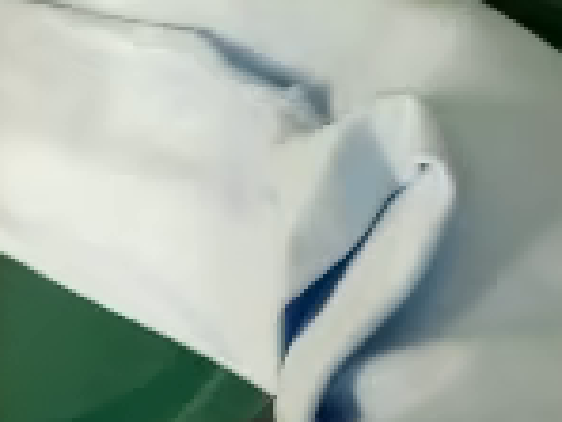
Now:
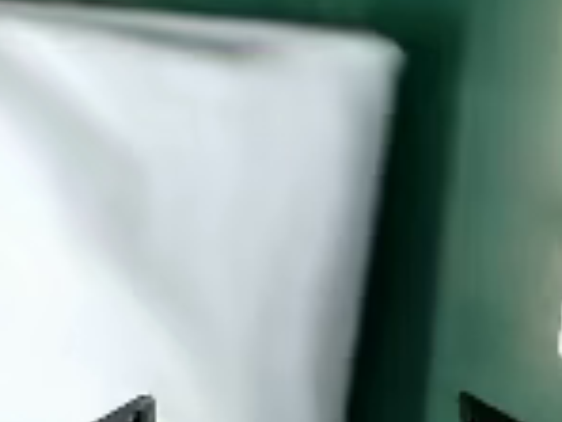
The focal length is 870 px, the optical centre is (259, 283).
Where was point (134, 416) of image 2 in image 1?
on the gripper
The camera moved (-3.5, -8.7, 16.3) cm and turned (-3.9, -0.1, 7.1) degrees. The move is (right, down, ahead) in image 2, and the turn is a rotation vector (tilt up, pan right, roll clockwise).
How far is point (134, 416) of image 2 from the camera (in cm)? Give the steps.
In image 1: it moves with the camera, so can't triangulate
Depth by eye ≈ 15.6 cm
